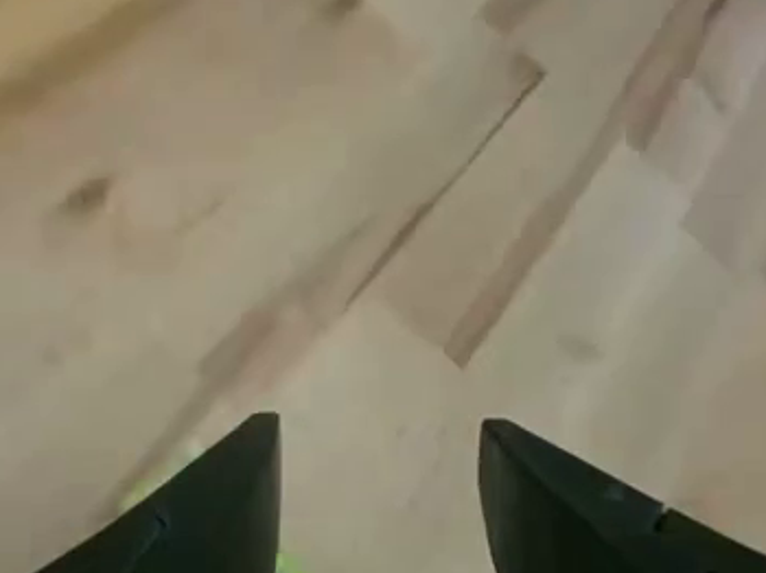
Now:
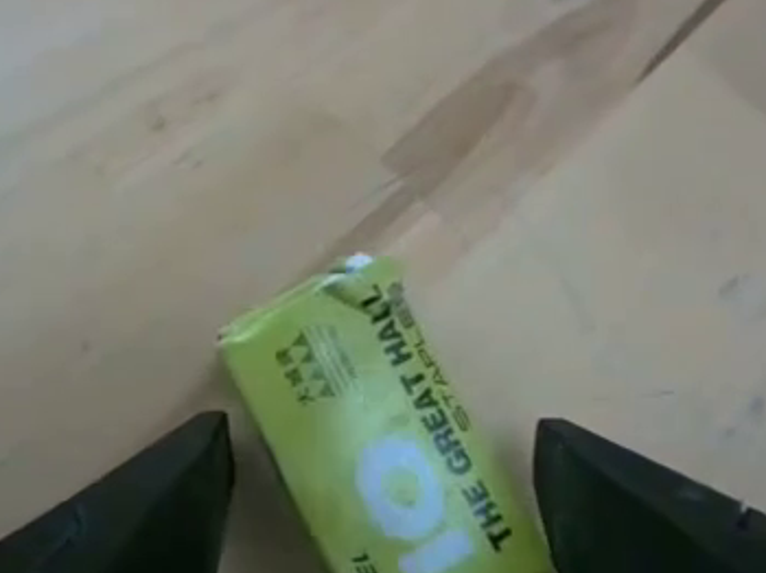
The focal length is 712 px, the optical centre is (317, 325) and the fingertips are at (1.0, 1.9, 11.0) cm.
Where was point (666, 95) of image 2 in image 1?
[360, 322]
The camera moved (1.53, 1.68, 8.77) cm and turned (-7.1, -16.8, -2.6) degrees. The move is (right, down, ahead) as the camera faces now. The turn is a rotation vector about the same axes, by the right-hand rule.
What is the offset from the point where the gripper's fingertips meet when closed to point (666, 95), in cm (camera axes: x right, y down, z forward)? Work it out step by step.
Match in image 1: (360, 322)
Lens distortion: small
Without the rotation = (360, 322) rotated by (7.1, 16.8, 2.6) degrees = (584, 237)
Shift in y = 237 - 95 = 142 px
Pixels from centre = 237 - 325 = -88 px
Depth = (focal length × move down - pixels from centre × move ahead) / shift = (712 × 1.68 - (-88) × 8.77) / 142 = (1196.16 - (-771.76)) / 142 = 1967.92 / 142 = 13.9 cm
Right of the camera = (x - centre x) × depth / focal length = (666 - 317) × 13.9 / 712 = 6.8 cm
Down from the camera = (y - centre y) × depth / focal length = (95 - 325) × 13.9 / 712 = -4.5 cm
From the fingertips = (right, down, depth) - fingertips = (6.8, -4.5, 13.9) - (1.0, 1.9, 11.0) = (5.8, -6.4, 2.9) cm
Between the fingers? no
